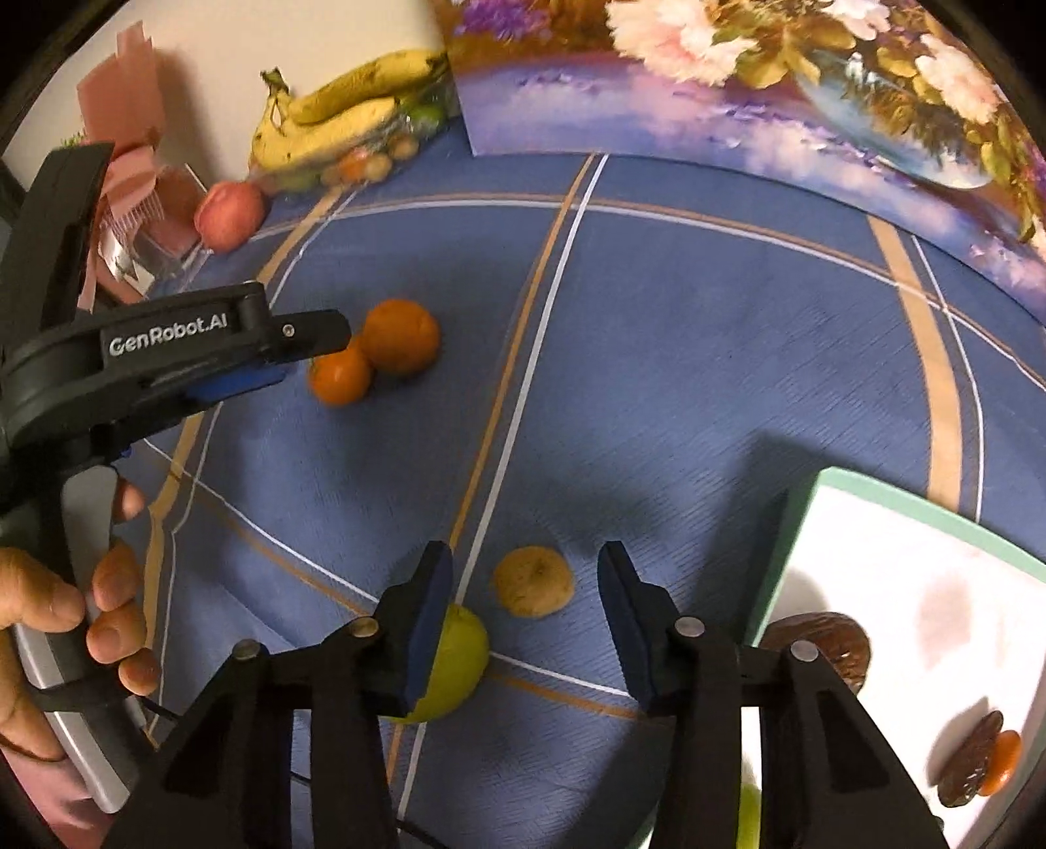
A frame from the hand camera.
Query: If the column index for the brown fruit at (831, 644) were accidentally copied from the small tan fruit at (533, 580), would it be too small or too large, with columns numbered left to right? Format: JSON
Result: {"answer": "too small"}
Query: Assuming the lens faces south, is the green fruit at (458, 660) west or east of the brown fruit at (831, 644)? Format: JSON
Result: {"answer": "east"}
